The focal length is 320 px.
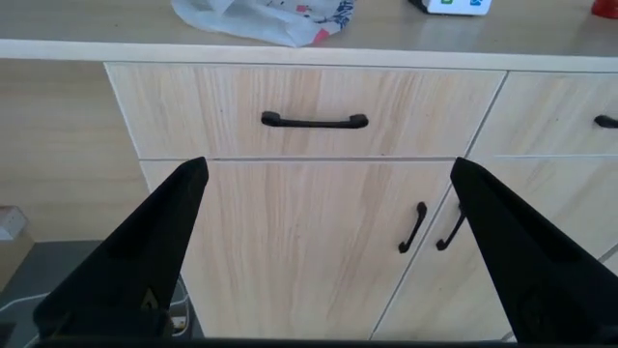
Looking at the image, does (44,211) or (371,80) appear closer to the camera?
(371,80)

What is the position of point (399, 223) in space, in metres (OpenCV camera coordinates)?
(0.150, 0.071, 0.506)

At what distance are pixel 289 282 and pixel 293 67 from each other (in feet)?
1.391

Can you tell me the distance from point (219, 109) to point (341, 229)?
27.1 centimetres

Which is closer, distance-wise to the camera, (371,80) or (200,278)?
(371,80)

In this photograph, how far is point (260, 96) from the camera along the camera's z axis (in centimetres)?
34.7

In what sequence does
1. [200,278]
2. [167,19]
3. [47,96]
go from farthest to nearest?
[47,96], [200,278], [167,19]

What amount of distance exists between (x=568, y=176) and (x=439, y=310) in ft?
1.386

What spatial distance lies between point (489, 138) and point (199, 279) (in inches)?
21.02

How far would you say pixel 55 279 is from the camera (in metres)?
1.036

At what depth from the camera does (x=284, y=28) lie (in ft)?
0.983

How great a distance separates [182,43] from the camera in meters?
0.311

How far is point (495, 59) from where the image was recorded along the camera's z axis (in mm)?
338

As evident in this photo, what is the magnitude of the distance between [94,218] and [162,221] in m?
1.277

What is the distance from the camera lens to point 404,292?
65.3 centimetres

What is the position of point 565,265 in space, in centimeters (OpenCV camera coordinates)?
(6.4, 2.1, 7.6)

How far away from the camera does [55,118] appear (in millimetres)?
842

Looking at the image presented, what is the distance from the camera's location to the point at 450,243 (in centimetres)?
55.0

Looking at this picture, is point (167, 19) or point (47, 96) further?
point (47, 96)

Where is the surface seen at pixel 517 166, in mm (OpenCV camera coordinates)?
(302, -19, 444)

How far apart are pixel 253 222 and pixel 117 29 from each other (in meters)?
0.299

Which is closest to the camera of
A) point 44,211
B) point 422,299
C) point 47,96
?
point 422,299

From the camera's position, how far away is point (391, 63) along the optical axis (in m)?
0.331
